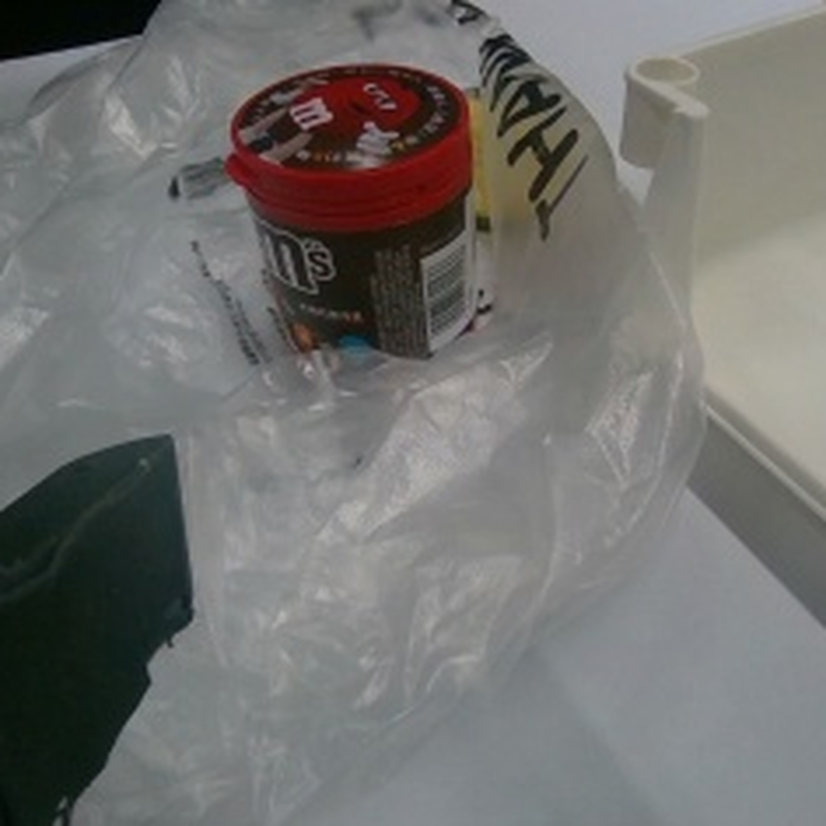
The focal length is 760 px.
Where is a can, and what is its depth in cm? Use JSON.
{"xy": [351, 145], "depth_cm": 18.9}
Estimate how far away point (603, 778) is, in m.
0.16
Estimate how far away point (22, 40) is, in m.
0.43
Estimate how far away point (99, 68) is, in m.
0.31
